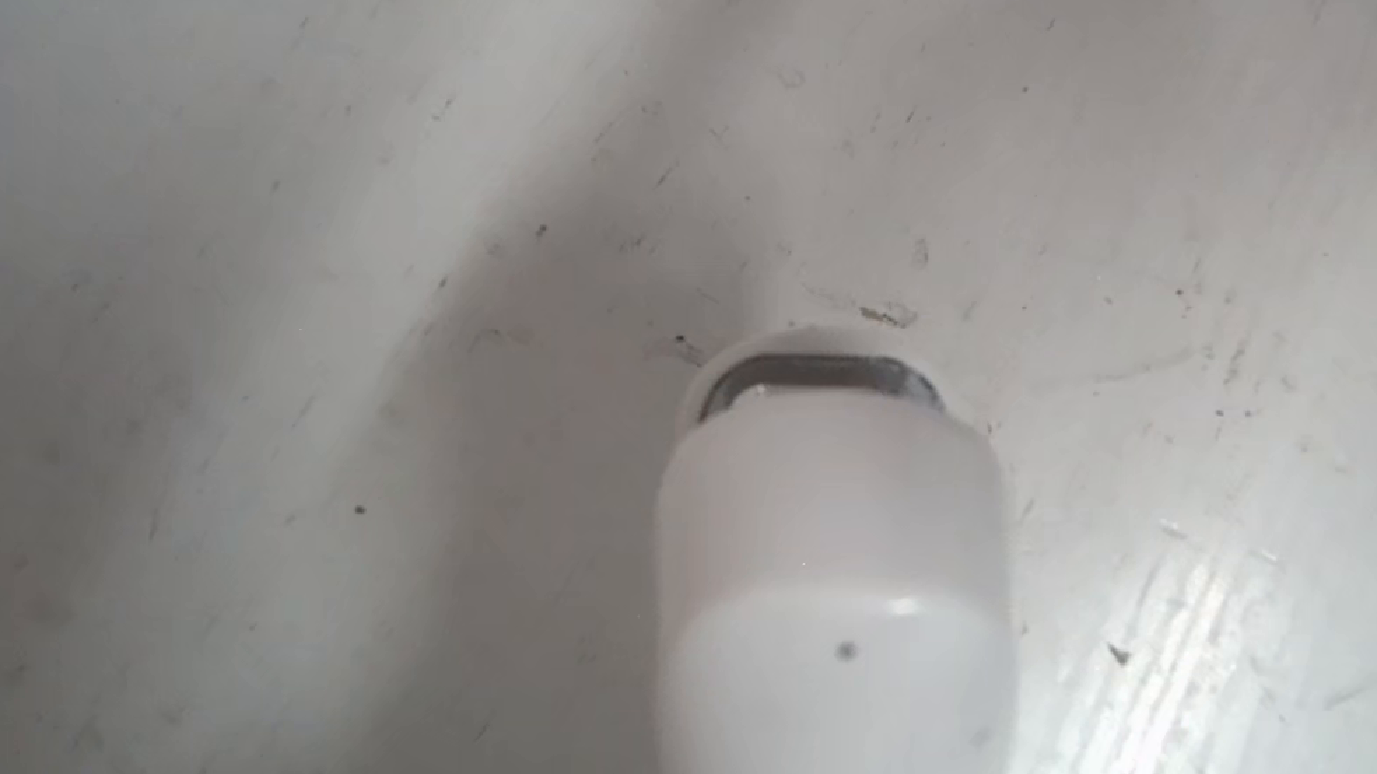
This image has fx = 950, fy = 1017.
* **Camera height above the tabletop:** 141 millimetres
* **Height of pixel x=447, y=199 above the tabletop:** 0 millimetres
